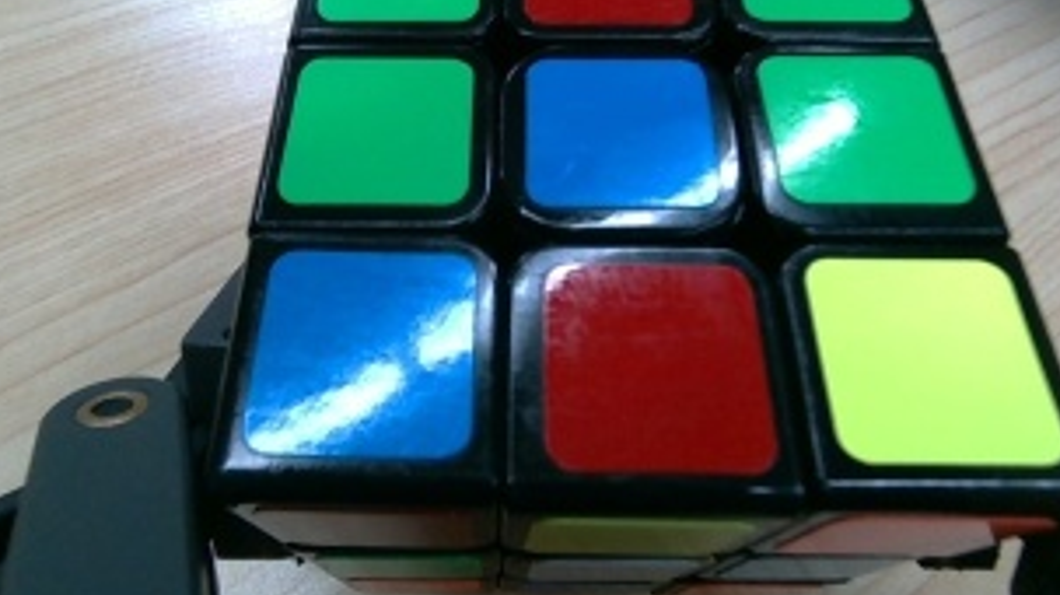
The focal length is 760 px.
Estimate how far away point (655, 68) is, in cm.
7.8
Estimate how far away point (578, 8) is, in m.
0.082
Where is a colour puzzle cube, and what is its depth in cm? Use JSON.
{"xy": [641, 351], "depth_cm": 6.3}
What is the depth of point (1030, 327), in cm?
6.5
